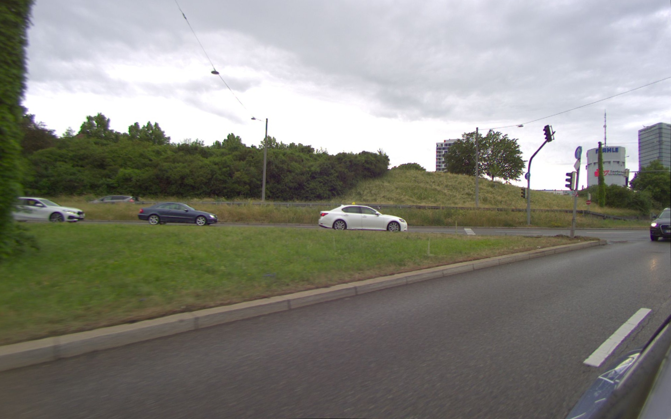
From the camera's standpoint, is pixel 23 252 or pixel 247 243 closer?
pixel 23 252

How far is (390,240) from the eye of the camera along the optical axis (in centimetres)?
1167

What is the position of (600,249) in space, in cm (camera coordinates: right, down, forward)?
(977, 153, 1258)

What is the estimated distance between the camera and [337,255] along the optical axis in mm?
8329

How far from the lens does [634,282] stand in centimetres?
714

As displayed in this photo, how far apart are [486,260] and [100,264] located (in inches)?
344

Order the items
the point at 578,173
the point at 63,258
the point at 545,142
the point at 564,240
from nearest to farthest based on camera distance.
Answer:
the point at 63,258, the point at 564,240, the point at 578,173, the point at 545,142

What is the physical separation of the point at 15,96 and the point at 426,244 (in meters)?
10.9

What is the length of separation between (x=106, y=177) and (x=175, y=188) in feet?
27.9

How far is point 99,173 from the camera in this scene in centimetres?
4302

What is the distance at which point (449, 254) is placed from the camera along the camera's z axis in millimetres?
9448

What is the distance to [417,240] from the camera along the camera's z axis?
12.6m

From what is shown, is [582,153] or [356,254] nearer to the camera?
[356,254]

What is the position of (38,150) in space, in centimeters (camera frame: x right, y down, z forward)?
(-3624, -660, 4303)

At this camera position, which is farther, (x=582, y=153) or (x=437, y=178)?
(x=437, y=178)

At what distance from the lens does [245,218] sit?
27.0m

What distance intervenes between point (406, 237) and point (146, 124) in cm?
6684

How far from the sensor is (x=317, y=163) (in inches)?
1883

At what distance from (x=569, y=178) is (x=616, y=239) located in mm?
3884

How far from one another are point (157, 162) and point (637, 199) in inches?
2977

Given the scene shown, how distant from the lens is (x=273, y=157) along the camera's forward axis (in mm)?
46061

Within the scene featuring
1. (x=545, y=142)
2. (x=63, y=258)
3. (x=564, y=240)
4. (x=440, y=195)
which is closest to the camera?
(x=63, y=258)

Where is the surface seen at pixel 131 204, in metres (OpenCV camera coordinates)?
(-16.66, -0.07, 29.04)
